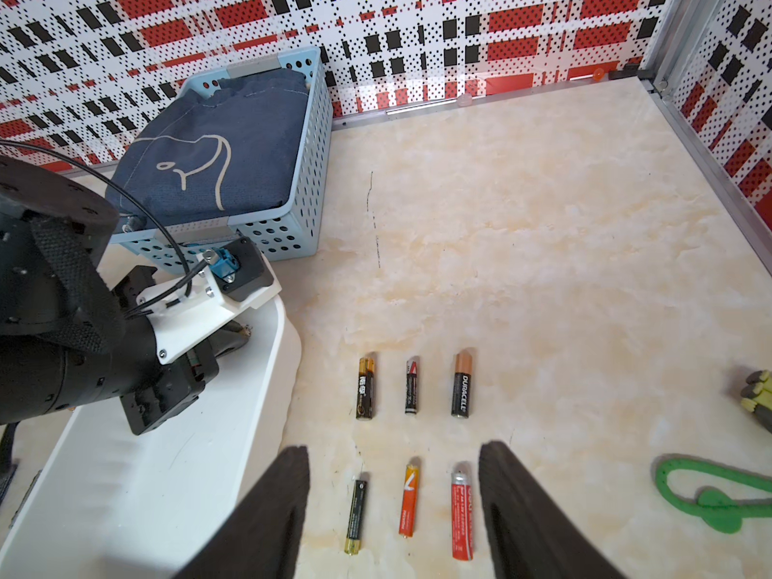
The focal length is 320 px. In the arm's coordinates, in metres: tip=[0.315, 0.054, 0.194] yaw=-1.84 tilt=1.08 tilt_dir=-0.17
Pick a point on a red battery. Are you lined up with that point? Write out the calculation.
Red battery: at (461, 509)
Where the gripper would land, going straight down: (435, 505)
Gap right in the image ≈ 0.019 m
Gap up in the image ≈ -0.003 m
Image right, in the arm's axes = (cos(yaw), sin(yaw)) = (cos(-1.84), sin(-1.84)) = (-0.266, -0.964)
Image up, in the arm's axes = (-sin(yaw), cos(yaw)) = (0.964, -0.266)
Move = gap right × image right + gap up × image up = 0.019 × (-0.266, -0.964) + (-0.003) × (0.964, -0.266) = (-0.008, -0.018) m
Goal = tip + move = (0.315, 0.054) + (-0.008, -0.018) = (0.307, 0.036) m
Length of the move = √((-0.008)² + (-0.018)²) = 0.01970 m
Lined up (within 0.02 m)? 0.01970 < 0.02, so yes
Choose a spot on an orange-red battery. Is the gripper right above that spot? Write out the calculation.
Orange-red battery: at (410, 489)
Where the gripper would land, going straight down: (435, 505)
Gap right in the image ≈ -0.018 m
Gap up in the image ≈ 0.009 m
Image right, in the arm's axes = (cos(yaw), sin(yaw)) = (cos(-1.84), sin(-1.84)) = (-0.266, -0.964)
Image up, in the arm's axes = (-sin(yaw), cos(yaw)) = (0.964, -0.266)
Move = gap right × image right + gap up × image up = -0.018 × (-0.266, -0.964) + 0.009 × (0.964, -0.266) = (0.013, 0.015) m
Goal = tip + move = (0.315, 0.054) + (0.013, 0.015) = (0.328, 0.069) m
Length of the move = √(0.013² + 0.015²) = 0.01985 m
Lined up (within 0.02 m)? 0.01985 < 0.02, so yes
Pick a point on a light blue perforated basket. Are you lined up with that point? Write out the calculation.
Light blue perforated basket: at (282, 227)
Where the gripper would land, going straight down: (435, 505)
Gap right in the image ≈ -0.139 m
Gap up in the image ≈ 0.224 m
Image right, in the arm's axes = (cos(yaw), sin(yaw)) = (cos(-1.84), sin(-1.84)) = (-0.266, -0.964)
Image up, in the arm's axes = (-sin(yaw), cos(yaw)) = (0.964, -0.266)
Move = gap right × image right + gap up × image up = -0.139 × (-0.266, -0.964) + 0.224 × (0.964, -0.266) = (0.253, 0.074) m
Goal = tip + move = (0.315, 0.054) + (0.253, 0.074) = (0.568, 0.128) m
Length of the move = √(0.253² + 0.074²) = 0.264 m
Lined up (within 0.02 m)? 0.264 ≥ 0.02, so no
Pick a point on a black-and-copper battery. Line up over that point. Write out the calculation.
Black-and-copper battery: at (365, 368)
Where the gripper would land, going straight down: (435, 505)
Gap right in the image ≈ -0.054 m
Gap up in the image ≈ 0.096 m
Image right, in the arm's axes = (cos(yaw), sin(yaw)) = (cos(-1.84), sin(-1.84)) = (-0.266, -0.964)
Image up, in the arm's axes = (-sin(yaw), cos(yaw)) = (0.964, -0.266)
Move = gap right × image right + gap up × image up = -0.054 × (-0.266, -0.964) + 0.096 × (0.964, -0.266) = (0.107, 0.027) m
Goal = tip + move = (0.315, 0.054) + (0.107, 0.027) = (0.422, 0.081) m
Length of the move = √(0.107² + 0.027²) = 0.110 m
Lined up before moving (within 0.02 m)? 0.110 ≥ 0.02, so no
